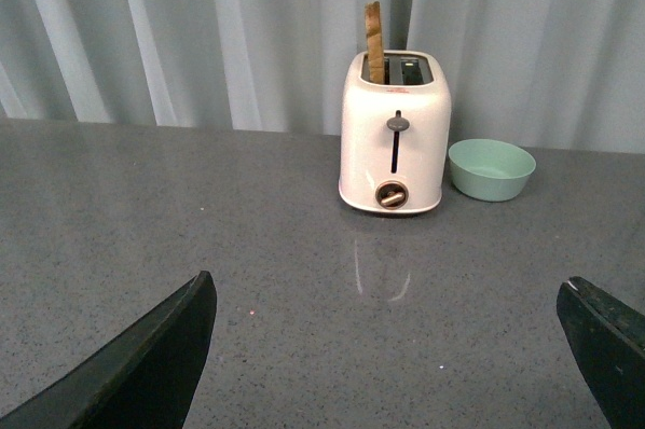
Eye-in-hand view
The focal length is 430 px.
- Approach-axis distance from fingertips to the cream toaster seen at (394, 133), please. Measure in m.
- approx. 0.375 meters
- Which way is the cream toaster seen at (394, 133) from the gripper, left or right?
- right
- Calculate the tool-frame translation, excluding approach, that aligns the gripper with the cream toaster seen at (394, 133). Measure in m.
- right: 0.047 meters / down: 0.107 meters
